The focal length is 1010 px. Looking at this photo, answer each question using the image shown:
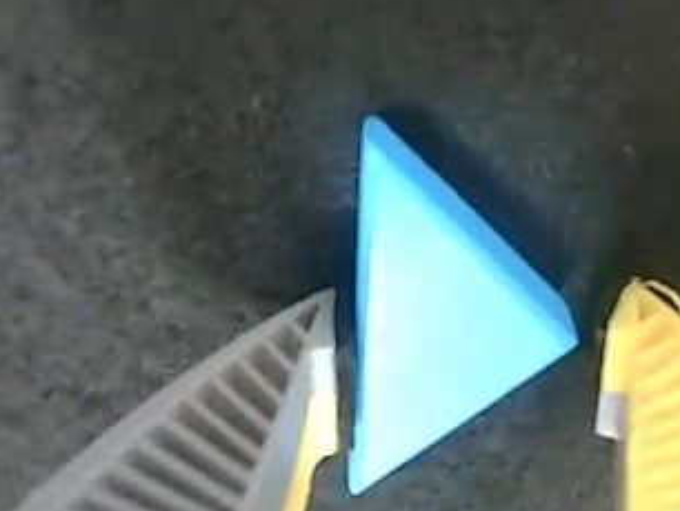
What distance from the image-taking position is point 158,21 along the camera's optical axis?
0.089 meters

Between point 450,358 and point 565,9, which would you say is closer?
point 565,9

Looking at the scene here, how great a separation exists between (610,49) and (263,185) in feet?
0.117

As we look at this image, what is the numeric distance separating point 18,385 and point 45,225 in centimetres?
2.2

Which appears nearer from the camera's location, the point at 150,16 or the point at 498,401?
the point at 150,16

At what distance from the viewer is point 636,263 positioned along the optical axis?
0.356 ft

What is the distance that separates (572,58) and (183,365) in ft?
0.174

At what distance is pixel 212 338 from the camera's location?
0.110 m

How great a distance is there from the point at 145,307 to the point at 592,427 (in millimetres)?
54

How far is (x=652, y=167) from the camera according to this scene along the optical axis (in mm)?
101

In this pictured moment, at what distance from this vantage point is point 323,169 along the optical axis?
0.324 ft

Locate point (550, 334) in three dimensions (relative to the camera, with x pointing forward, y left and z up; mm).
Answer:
(110, -23, -9)

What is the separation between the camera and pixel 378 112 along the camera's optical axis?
9.5 centimetres

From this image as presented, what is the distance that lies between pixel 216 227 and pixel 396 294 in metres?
0.020

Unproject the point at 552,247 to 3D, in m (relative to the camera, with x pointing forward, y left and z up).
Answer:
(0.107, -0.023, 0.001)

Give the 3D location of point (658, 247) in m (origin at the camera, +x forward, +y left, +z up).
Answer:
(0.108, -0.034, 0.001)

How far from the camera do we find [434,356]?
4.35 inches

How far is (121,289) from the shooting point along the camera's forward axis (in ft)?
0.348

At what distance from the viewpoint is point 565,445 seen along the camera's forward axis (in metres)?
0.123

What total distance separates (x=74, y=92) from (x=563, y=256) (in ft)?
0.173
